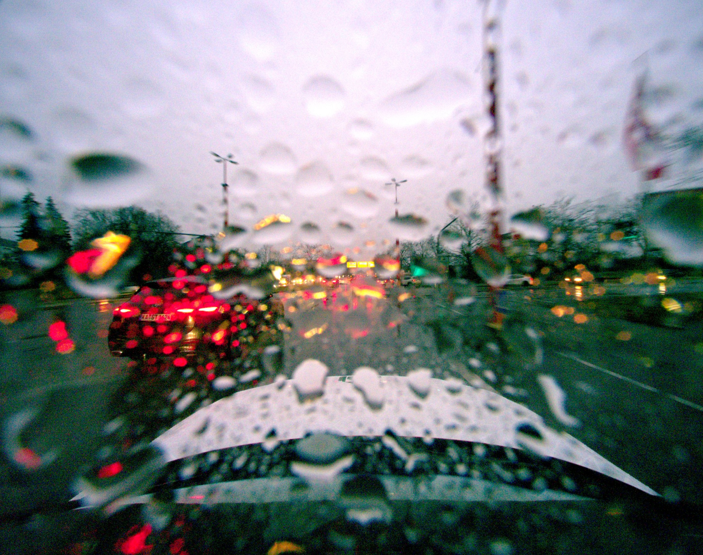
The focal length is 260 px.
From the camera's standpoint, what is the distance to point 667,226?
10289 mm

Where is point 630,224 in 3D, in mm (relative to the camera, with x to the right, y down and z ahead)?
(6459, -1204, 6207)

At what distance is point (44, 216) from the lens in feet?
180

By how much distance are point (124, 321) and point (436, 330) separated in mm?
6523

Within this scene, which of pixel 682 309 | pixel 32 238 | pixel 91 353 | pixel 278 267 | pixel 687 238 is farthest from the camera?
pixel 32 238

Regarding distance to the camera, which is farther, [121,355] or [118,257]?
[118,257]

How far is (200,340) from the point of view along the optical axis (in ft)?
12.5

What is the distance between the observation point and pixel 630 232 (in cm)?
621

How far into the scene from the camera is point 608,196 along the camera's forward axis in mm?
6415

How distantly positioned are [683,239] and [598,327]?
7.09 m

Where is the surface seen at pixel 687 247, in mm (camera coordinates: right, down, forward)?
(12807, -1087, 10171)

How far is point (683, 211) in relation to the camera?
1013 cm

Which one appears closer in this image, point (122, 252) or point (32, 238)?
point (122, 252)

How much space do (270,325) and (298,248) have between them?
178 ft

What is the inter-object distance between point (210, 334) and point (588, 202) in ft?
143

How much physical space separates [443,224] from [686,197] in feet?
66.2

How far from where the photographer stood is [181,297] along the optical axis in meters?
3.93

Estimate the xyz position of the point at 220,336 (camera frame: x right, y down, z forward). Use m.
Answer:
(-2.28, 1.00, 4.40)

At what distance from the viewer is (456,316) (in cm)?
972

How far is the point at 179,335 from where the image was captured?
3653mm

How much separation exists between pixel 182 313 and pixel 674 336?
404 inches

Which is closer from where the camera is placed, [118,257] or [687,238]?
[687,238]

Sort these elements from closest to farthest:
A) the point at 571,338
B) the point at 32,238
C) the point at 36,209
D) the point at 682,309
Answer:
the point at 571,338
the point at 682,309
the point at 32,238
the point at 36,209
